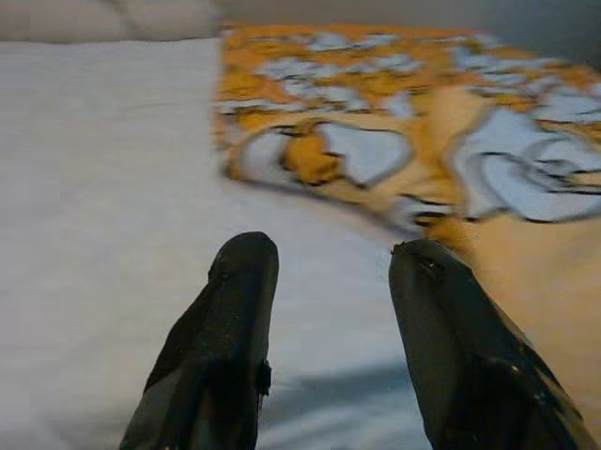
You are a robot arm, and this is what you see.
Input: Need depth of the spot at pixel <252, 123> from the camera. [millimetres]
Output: 601
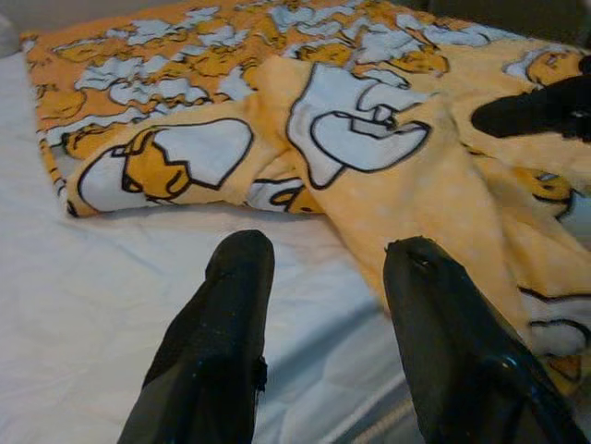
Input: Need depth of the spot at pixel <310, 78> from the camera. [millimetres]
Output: 481
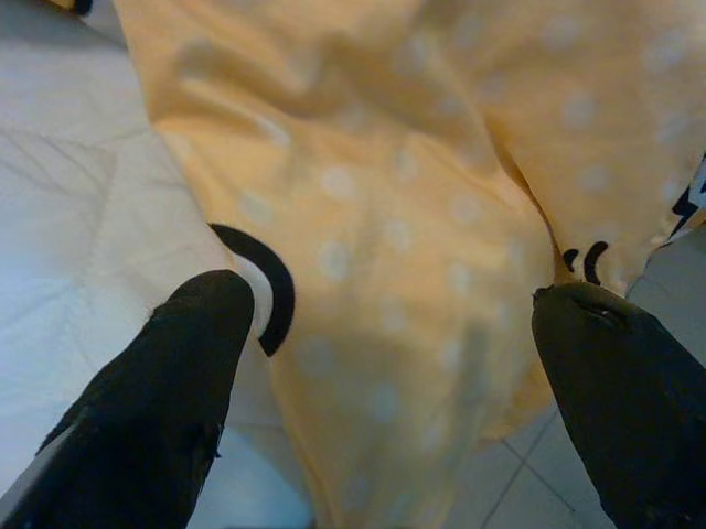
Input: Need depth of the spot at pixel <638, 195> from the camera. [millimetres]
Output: 167
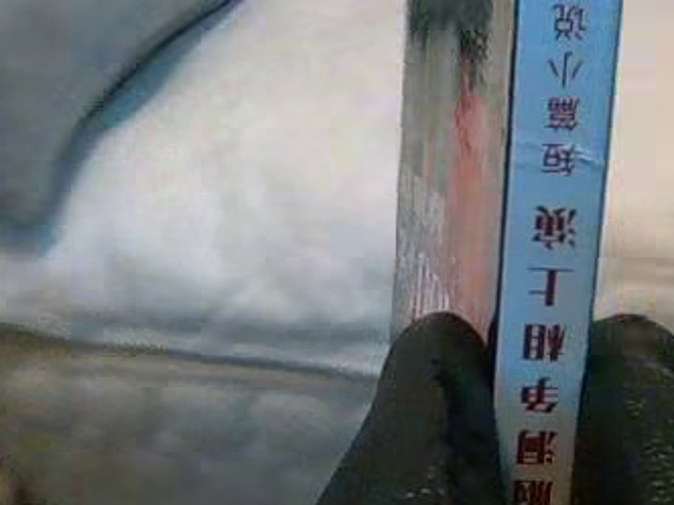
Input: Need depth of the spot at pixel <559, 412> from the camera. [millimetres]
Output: 74
